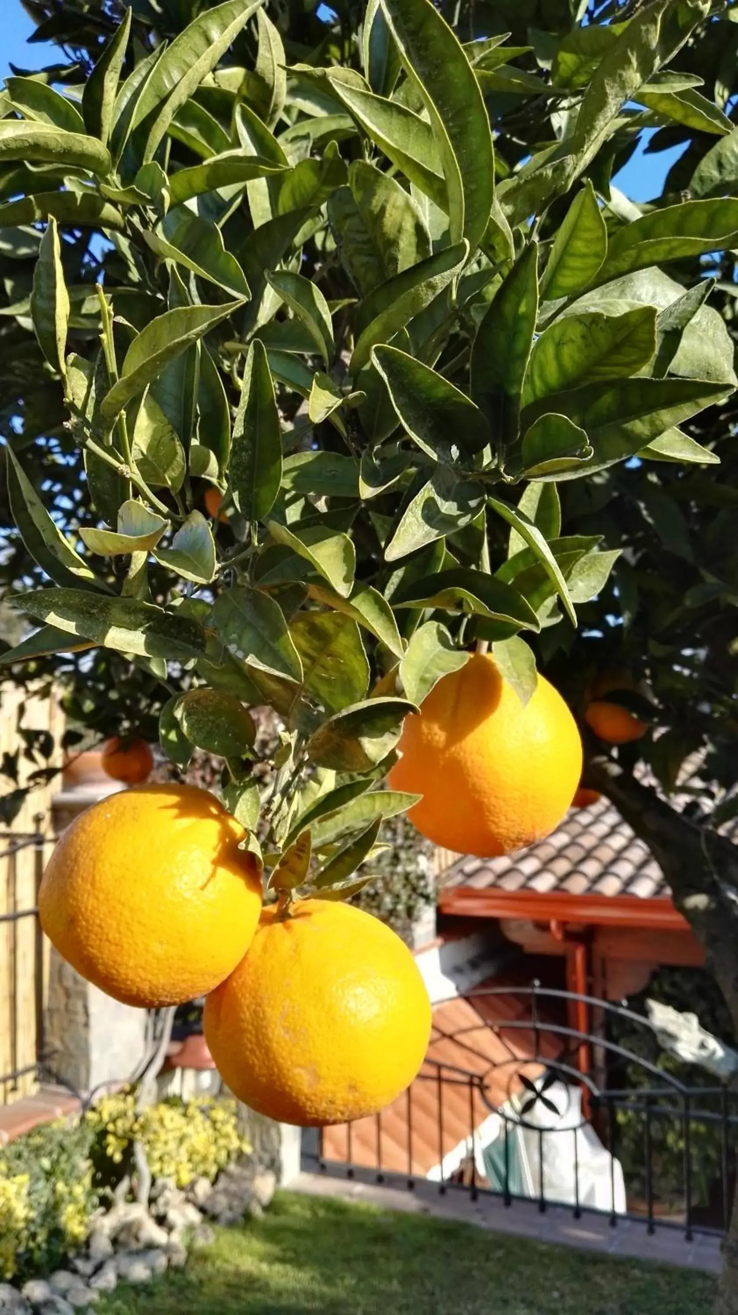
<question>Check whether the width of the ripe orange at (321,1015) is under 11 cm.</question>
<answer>Yes.</answer>
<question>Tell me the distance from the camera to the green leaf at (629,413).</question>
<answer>About 52.5 cm.</answer>
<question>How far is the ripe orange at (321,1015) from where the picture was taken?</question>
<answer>About 57.4 cm.</answer>
